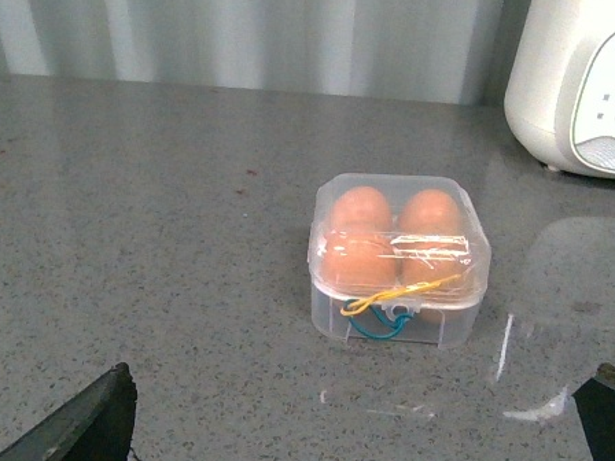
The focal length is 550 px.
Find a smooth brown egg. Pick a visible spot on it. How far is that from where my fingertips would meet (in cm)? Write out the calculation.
Where the fingertips would meet: pixel (354, 384), depth ≈ 10.2 cm
Smooth brown egg: pixel (360, 209), depth ≈ 33.1 cm
Ahead = object depth - fingertip depth = 33.1 - 10.2 = 22.9 cm
Right of the fingertips ≈ 2.4 cm
Down from the fingertips ≈ -5.7 cm
Total distance = sqrt(ahead^2 + right^2 + down^2) = sqrt(22.9^2 + 2.4^2 + (-5.7)^2) = 23.7 cm
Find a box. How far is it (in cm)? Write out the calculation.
Position in the image: (400, 250)
Edges: (309, 251), (489, 266)
Size in pixels = sqrt((489 - 309)^2 + (266 - 251)^2) = 181 px
Actual size ≈ 9.7 cm
Depth = focal length * actual size / size in pixels = 550 * 9.7 / 181 = 29.5 cm
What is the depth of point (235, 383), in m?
0.282
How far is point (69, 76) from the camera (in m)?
0.767
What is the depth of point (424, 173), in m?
0.530
